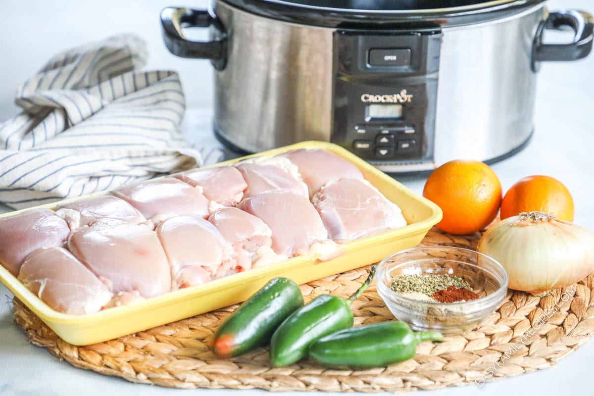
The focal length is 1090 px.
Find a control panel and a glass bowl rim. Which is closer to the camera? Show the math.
Control panel: pixel (385, 95), depth ≈ 97.8 cm
Glass bowl rim: pixel (437, 303), depth ≈ 78.9 cm
Comparison: 78.9 < 97.8
Closer to the camera: glass bowl rim
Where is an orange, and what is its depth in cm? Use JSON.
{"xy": [464, 195], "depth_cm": 93.3}
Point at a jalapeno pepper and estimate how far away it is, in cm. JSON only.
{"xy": [369, 345], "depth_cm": 75.6}
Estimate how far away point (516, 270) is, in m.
0.848
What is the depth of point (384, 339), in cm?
75.8
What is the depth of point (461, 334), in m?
0.812
